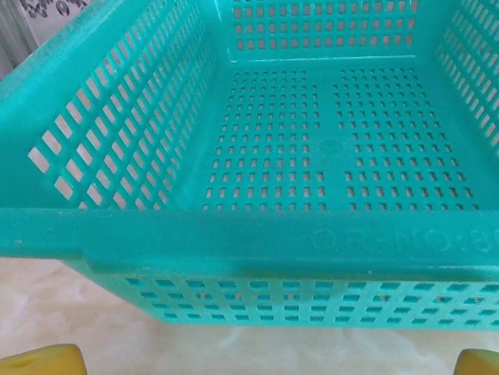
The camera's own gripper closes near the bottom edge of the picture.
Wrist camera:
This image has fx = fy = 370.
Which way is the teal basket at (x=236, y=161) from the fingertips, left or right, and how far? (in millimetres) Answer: left by 22 millimetres
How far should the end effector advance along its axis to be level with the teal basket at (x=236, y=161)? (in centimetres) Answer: 18.5 centimetres
